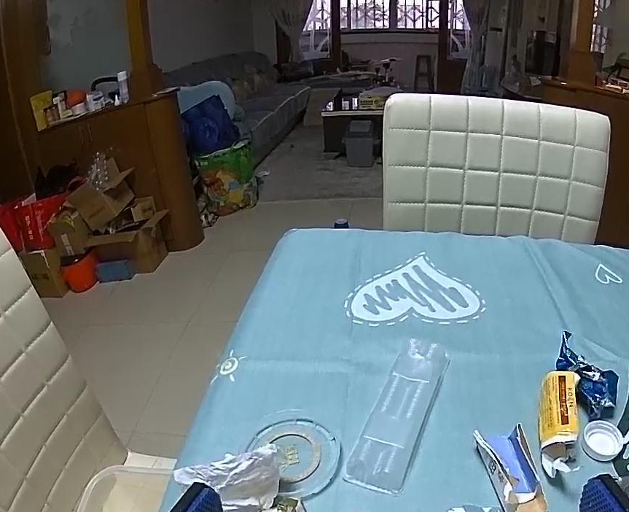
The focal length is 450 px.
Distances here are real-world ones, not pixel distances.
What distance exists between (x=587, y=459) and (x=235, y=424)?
32.9cm

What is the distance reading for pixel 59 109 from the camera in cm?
223.2

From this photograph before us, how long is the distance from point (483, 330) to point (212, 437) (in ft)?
1.031

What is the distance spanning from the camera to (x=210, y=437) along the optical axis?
38.9cm

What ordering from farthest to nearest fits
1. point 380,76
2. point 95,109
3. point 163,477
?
point 380,76, point 95,109, point 163,477

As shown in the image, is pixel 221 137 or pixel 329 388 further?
pixel 221 137

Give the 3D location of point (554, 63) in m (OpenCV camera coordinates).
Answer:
(2.189, -2.033, 3.685)

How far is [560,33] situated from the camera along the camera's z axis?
3510 mm

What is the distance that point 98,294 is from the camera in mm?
2202

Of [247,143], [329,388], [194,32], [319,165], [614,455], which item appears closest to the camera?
[614,455]

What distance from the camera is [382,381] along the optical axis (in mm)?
425

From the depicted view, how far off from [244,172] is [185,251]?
64.0 centimetres

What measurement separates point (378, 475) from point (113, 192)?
221.6 centimetres

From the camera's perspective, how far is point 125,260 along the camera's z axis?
2271mm

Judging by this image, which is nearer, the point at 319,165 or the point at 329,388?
the point at 329,388

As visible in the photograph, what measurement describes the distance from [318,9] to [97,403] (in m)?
5.901

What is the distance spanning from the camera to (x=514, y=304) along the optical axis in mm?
510

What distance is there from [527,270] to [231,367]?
0.412 m

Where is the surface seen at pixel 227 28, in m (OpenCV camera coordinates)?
(-1.113, -2.711, 4.746)

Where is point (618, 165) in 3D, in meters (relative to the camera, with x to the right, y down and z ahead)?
(1.398, -0.511, 1.759)

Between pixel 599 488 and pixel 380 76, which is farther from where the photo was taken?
pixel 380 76

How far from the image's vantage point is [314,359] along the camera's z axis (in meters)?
0.463

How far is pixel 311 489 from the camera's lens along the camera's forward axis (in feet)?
1.075
